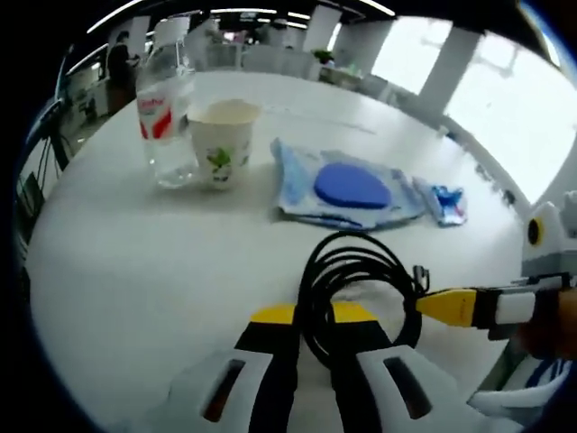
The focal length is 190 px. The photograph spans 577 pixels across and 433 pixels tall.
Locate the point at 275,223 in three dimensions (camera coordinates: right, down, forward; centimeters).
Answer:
(-3.0, 0.1, 18.5)

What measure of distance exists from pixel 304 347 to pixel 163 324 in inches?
4.32

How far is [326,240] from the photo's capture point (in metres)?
0.169

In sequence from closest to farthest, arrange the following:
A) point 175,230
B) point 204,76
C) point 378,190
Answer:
1. point 175,230
2. point 378,190
3. point 204,76

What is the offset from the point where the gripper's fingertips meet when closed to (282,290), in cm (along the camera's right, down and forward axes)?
(-1.6, 0.4, 2.1)

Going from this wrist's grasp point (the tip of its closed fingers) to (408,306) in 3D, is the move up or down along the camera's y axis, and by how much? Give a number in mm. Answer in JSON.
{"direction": "down", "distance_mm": 24}

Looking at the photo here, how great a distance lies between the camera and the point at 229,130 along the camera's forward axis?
13.6 centimetres

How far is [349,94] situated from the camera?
0.761m

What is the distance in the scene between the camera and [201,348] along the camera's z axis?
9.9 cm

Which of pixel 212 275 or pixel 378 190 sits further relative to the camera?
pixel 378 190

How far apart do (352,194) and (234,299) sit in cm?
17.2

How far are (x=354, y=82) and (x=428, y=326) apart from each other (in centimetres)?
339.8

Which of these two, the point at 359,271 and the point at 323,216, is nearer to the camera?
the point at 359,271

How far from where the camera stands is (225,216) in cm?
17.3

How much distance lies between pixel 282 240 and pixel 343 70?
349.9cm

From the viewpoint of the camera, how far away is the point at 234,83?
0.487 m

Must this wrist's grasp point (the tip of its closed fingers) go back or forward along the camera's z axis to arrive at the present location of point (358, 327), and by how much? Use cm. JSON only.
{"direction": "back", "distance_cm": 4.7}

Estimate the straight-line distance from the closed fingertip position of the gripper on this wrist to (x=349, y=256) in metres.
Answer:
0.060

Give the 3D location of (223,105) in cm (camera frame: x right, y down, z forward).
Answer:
(-8.7, -12.1, 15.9)

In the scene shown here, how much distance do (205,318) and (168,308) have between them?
0.033 metres

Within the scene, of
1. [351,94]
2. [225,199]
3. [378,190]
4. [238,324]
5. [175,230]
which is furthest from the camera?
[351,94]

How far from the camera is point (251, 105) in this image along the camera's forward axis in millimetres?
169

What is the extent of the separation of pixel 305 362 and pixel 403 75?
389.9 centimetres

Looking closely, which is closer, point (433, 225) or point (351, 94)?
point (433, 225)

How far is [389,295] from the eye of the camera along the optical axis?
16.7 centimetres

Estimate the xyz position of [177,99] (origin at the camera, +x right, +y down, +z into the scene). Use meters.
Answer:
(-0.109, -0.104, 0.109)

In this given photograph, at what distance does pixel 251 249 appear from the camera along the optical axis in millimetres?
161
